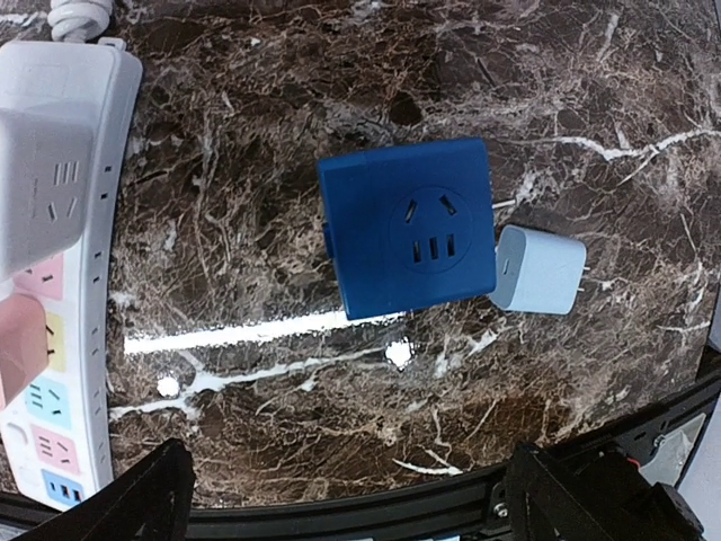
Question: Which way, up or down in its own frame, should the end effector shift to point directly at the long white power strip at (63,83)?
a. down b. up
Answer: b. up

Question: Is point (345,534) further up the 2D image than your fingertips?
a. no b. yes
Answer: a. no

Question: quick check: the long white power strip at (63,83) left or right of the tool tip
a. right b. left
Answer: b. left

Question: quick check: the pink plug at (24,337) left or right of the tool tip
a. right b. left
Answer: b. left

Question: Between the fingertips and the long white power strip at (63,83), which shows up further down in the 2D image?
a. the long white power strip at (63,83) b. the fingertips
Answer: b. the fingertips

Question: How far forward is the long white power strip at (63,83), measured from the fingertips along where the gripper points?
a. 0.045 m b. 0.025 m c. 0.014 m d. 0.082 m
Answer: d. 0.082 m

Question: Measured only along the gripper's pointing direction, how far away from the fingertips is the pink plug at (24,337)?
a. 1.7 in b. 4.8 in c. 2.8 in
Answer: a. 1.7 in

